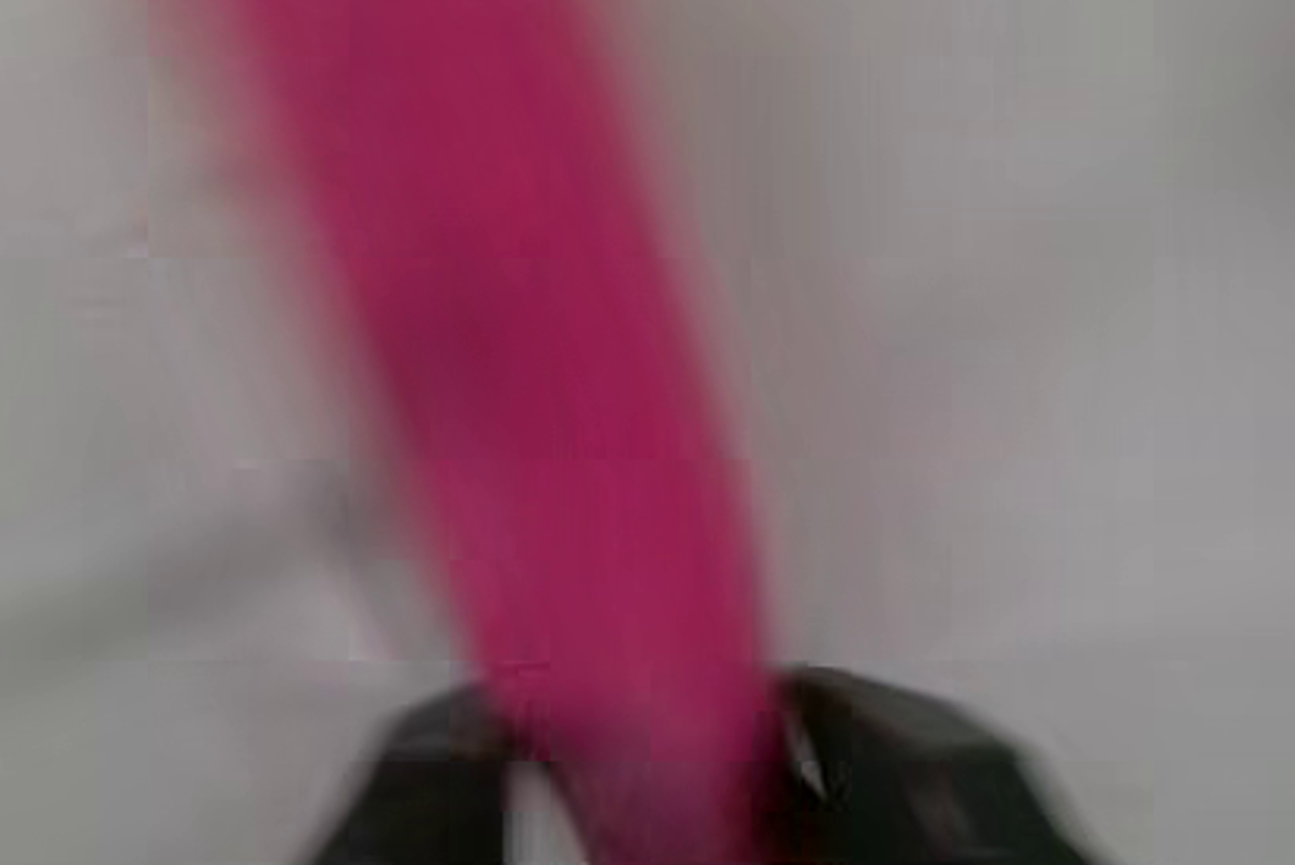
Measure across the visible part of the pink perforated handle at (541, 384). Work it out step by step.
Real span: about 2.1 cm
Edges: (391, 441), (691, 329)
Span in the image = sqrt((691 - 391)^2 + (441 - 329)^2) = 320 px
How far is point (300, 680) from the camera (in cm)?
9.2
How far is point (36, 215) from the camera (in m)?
0.077
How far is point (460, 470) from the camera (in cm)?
8.0
